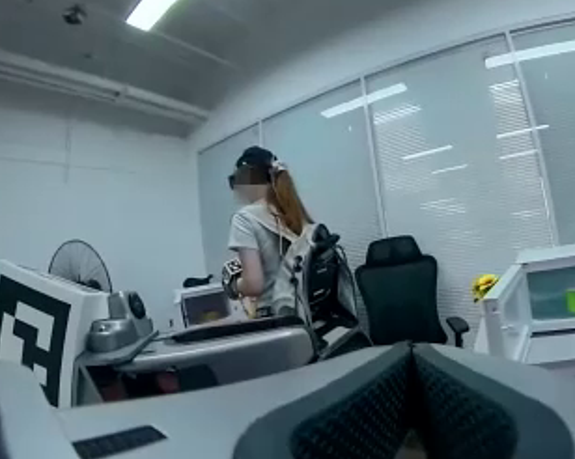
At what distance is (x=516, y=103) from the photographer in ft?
9.577

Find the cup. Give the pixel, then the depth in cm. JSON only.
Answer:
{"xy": [574, 301], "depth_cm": 141.5}

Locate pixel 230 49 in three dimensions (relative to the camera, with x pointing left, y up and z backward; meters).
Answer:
(1.947, 5.016, -7.493)

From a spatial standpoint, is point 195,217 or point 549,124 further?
point 195,217

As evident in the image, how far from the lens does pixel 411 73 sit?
404.0 cm

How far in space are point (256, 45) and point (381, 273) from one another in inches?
254.70

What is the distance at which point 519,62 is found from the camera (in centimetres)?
278.3

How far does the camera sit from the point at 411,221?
423.2cm

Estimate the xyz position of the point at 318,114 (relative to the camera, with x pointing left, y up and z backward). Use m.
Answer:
(-0.524, 2.293, -5.415)

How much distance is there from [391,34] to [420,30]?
0.600 meters

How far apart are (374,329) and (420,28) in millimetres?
5305

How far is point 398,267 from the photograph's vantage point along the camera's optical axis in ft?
13.283

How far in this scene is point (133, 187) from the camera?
25.512 feet

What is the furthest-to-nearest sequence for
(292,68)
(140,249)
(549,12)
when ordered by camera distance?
1. (140,249)
2. (292,68)
3. (549,12)

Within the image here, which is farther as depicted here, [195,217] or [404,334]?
[195,217]

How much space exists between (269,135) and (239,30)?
3.542 metres

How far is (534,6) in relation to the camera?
96.37 inches

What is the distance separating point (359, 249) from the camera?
16.276 feet
